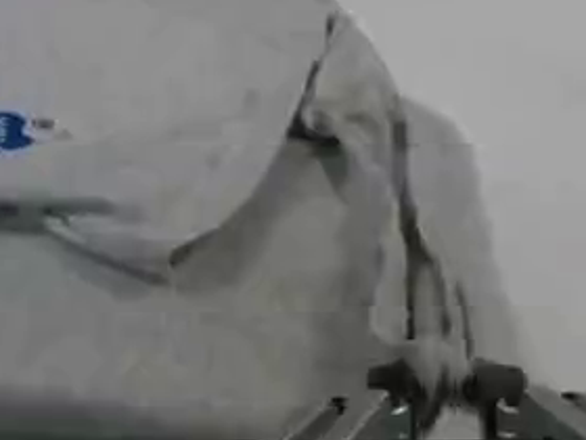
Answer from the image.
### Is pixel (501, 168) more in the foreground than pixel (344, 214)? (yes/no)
No

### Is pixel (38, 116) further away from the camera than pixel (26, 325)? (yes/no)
Yes

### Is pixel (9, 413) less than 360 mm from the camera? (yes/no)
Yes

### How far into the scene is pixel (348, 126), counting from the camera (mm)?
Approximately 342 mm

